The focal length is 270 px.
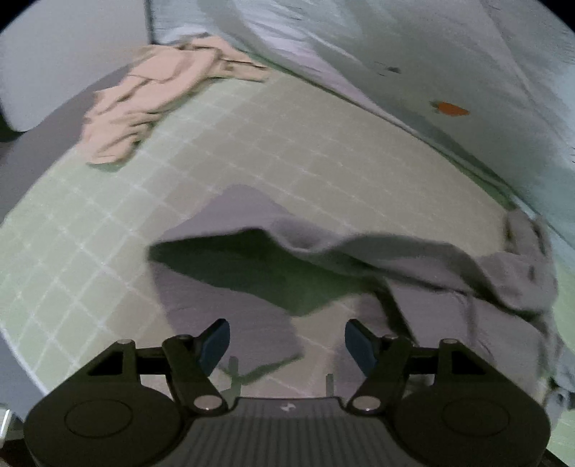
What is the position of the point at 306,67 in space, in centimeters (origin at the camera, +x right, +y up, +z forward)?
(3.9, 35.9, 43.7)

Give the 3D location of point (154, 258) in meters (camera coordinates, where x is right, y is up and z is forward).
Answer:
(-0.130, -0.010, 0.238)

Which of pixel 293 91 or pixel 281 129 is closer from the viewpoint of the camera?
pixel 281 129

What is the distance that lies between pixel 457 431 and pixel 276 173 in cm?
31.8

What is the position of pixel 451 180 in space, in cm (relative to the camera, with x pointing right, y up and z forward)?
(30.5, 12.4, 41.1)

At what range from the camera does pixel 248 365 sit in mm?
211

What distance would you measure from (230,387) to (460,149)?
549 millimetres

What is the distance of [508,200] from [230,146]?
58.6cm

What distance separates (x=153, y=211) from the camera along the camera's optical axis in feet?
0.858

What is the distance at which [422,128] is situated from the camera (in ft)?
1.410

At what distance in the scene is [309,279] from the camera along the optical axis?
0.261 m

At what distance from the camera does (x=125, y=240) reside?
0.785ft

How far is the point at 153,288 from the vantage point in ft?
0.737

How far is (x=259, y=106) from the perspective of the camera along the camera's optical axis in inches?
15.20

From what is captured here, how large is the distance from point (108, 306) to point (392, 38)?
0.553 metres

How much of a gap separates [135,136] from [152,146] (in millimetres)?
29

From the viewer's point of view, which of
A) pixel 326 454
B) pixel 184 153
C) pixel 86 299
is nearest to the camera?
pixel 326 454

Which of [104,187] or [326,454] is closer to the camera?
[326,454]

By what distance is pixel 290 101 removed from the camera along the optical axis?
410 mm

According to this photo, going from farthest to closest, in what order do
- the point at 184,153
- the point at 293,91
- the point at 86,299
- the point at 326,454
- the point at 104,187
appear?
1. the point at 293,91
2. the point at 184,153
3. the point at 104,187
4. the point at 86,299
5. the point at 326,454

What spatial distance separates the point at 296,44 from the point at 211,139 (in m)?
0.296

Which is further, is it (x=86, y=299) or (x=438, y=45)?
(x=438, y=45)

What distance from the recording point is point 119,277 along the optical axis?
0.221 meters
